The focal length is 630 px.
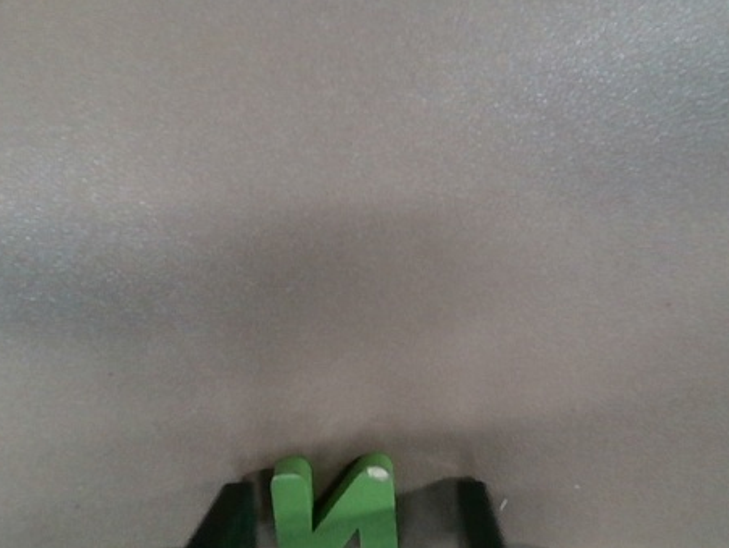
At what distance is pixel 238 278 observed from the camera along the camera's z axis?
0.149 meters

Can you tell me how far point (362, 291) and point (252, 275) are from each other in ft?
0.086

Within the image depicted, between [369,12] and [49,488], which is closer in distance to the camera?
[369,12]

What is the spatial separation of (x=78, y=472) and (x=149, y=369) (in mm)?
34

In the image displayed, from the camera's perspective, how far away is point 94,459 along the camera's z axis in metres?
0.159

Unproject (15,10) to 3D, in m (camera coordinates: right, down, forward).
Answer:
(-0.078, -0.059, 0.144)

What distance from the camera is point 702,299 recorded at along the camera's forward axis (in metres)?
0.142

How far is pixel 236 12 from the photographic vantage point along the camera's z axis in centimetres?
14.0

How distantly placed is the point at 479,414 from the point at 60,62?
0.127m

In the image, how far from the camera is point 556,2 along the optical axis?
0.443 ft

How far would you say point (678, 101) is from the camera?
0.136 m

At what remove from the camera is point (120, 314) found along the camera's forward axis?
0.153m

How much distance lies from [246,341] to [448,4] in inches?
3.54

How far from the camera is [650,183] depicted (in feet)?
0.457

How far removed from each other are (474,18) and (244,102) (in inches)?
2.14

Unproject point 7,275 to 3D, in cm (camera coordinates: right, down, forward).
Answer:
(-8.5, 0.0, 15.3)

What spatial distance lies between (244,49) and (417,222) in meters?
0.055

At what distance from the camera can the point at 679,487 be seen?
14.9 centimetres

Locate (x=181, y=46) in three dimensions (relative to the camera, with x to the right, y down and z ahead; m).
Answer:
(-0.041, -0.051, 0.142)
